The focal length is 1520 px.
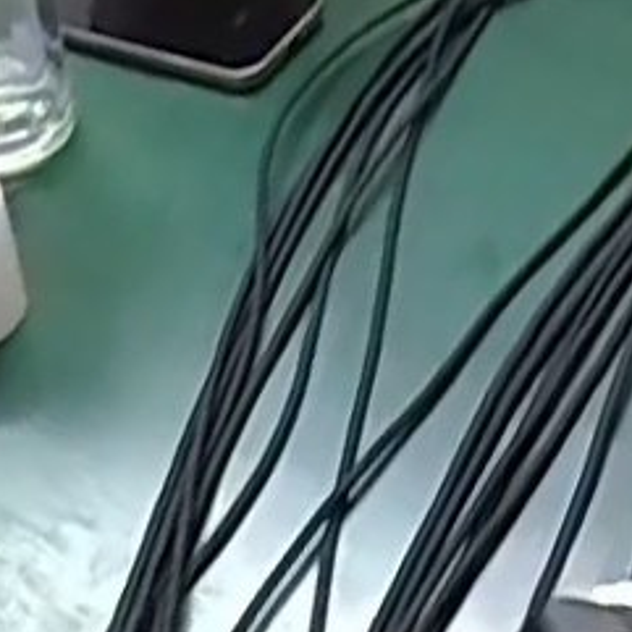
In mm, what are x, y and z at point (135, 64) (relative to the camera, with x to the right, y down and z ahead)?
(-83, -115, 688)

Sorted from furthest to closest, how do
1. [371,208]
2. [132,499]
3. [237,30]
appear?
1. [237,30]
2. [371,208]
3. [132,499]

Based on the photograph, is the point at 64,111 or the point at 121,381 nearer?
the point at 121,381

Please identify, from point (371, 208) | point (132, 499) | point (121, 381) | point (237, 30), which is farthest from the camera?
point (237, 30)

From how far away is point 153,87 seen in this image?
26.71 inches

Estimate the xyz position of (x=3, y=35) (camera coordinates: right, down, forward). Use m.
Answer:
(-0.133, -0.119, 0.639)

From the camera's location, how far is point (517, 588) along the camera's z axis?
1.987 ft

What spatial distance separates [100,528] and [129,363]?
84 mm

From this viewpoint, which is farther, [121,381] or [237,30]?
[237,30]

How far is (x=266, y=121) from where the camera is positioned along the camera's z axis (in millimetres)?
640

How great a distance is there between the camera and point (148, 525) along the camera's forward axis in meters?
0.474

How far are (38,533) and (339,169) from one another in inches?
8.25

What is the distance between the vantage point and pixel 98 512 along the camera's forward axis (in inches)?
19.19

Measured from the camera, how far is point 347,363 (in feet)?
1.767

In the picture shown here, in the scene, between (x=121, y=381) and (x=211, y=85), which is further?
(x=211, y=85)

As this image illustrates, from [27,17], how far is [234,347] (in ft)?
0.627

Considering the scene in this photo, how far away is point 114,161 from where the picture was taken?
644mm

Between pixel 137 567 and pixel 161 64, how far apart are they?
0.293m

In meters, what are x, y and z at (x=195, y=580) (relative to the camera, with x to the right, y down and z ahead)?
(-0.038, 0.083, 0.475)

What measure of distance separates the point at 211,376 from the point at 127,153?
0.509ft

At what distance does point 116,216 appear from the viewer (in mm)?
613

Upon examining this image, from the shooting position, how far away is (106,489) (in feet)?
1.634

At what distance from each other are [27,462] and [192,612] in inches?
3.46
